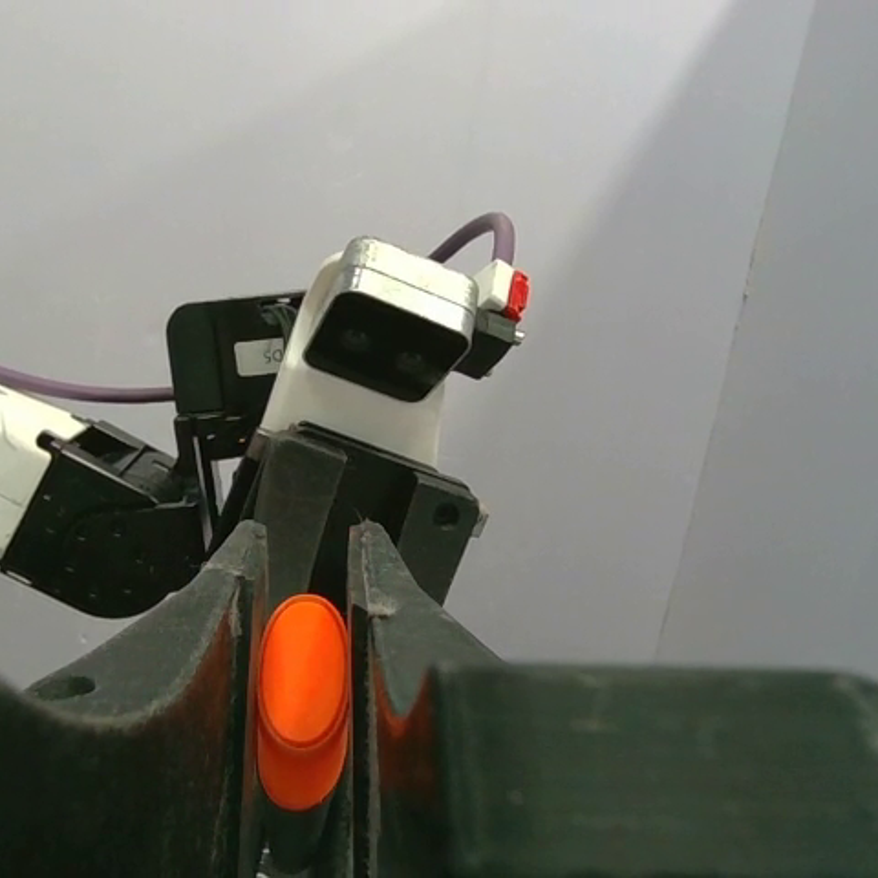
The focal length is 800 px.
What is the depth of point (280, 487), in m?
0.224
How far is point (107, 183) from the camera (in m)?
0.611
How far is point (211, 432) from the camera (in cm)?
30.1
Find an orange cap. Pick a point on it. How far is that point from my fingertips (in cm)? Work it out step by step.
Where the fingertips would meet: pixel (306, 541), depth ≈ 14.9 cm
Orange cap: pixel (306, 677), depth ≈ 11.7 cm
Forward = object depth − fingertip depth = 11.7 − 14.9 = -3.2 cm
Right of the fingertips ≈ 0.2 cm
Down from the fingertips ≈ 1.7 cm
Distance = √(forward² + right² + down²) = √((-3.2)² + 0.2² + 1.7²) = 3.6 cm
